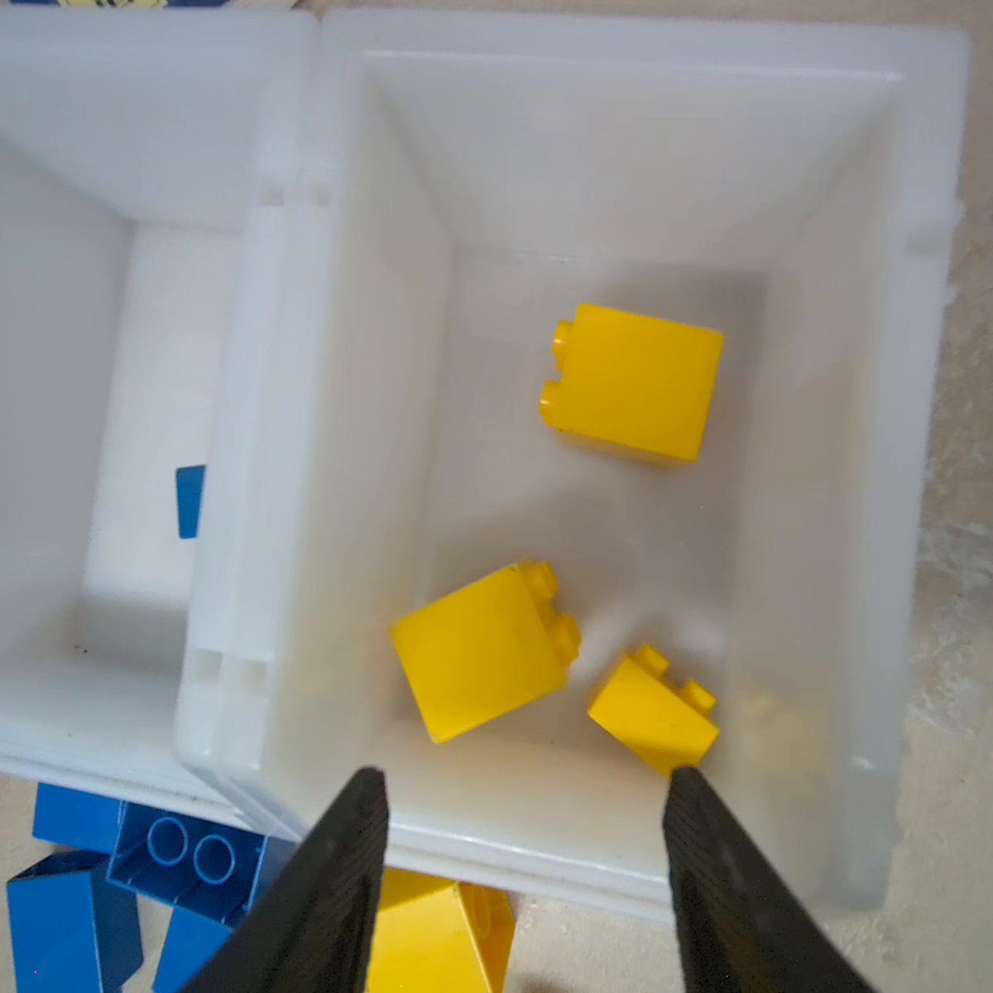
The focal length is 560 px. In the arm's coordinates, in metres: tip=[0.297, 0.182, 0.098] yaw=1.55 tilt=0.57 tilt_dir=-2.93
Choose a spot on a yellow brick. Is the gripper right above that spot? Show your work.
Yellow brick: pixel (654, 718)
Where the gripper would land: (561, 686)
Offset right in the image ≈ 0.027 m
Offset up in the image ≈ -0.004 m
Image right, in the arm's axes = (cos(yaw), sin(yaw)) = (cos(1.55), sin(1.55)) = (0.021, 1.000)
Image up, in the arm's axes = (-sin(yaw), cos(yaw)) = (-1.000, 0.021)
Move = offset right × image right + offset up × image up = 0.027 × (0.021, 1.000) + (-0.004) × (-1.000, 0.021) = (0.005, 0.027) m
Goal = tip + move = (0.297, 0.182) + (0.005, 0.027) = (0.302, 0.209) m
Distance to move = √(0.005² + 0.027²) = 0.027 m
Lined up (within 0.02 m)? 0.027 ≥ 0.02, so no
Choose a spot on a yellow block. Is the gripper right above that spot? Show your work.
Yellow block: pixel (627, 398)
Where the gripper would land: (561, 686)
Offset right in the image ≈ 0.021 m
Offset up in the image ≈ 0.076 m
Image right, in the arm's axes = (cos(yaw), sin(yaw)) = (cos(1.55), sin(1.55)) = (0.021, 1.000)
Image up, in the arm's axes = (-sin(yaw), cos(yaw)) = (-1.000, 0.021)
Move = offset right × image right + offset up × image up = 0.021 × (0.021, 1.000) + 0.076 × (-1.000, 0.021) = (-0.076, 0.023) m
Goal = tip + move = (0.297, 0.182) + (-0.076, 0.023) = (0.221, 0.205) m
Distance to move = √((-0.076)² + 0.023²) = 0.079 m
Lined up (within 0.02 m)? 0.079 ≥ 0.02, so no
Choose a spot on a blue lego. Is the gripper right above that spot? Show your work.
Blue lego: pixel (75, 918)
Where the gripper would land: (561, 686)
Offset right in the image ≈ -0.161 m
Offset up in the image ≈ -0.073 m
Image right, in the arm's axes = (cos(yaw), sin(yaw)) = (cos(1.55), sin(1.55)) = (0.021, 1.000)
Image up, in the arm's axes = (-sin(yaw), cos(yaw)) = (-1.000, 0.021)
Move = offset right × image right + offset up × image up = -0.161 × (0.021, 1.000) + (-0.073) × (-1.000, 0.021) = (0.070, -0.163) m
Goal = tip + move = (0.297, 0.182) + (0.070, -0.163) = (0.367, 0.019) m
Distance to move = √(0.070² + (-0.163)²) = 0.177 m
Lined up (within 0.02 m)? 0.177 ≥ 0.02, so no
